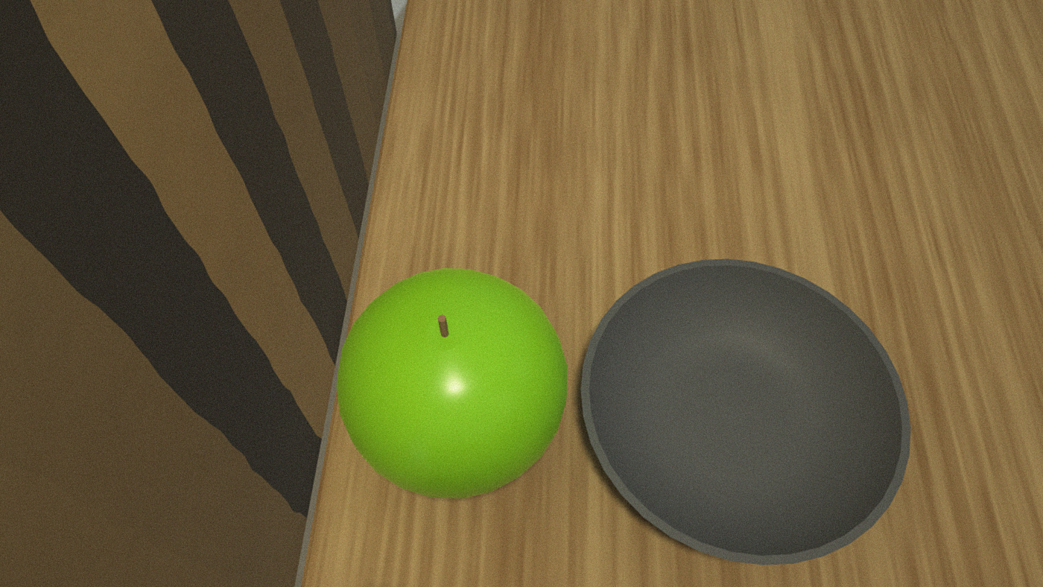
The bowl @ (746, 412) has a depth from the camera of 30 cm.
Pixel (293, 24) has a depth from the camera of 84 cm.
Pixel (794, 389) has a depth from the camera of 31 cm.
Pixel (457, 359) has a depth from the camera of 24 cm.
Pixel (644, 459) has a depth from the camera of 29 cm.
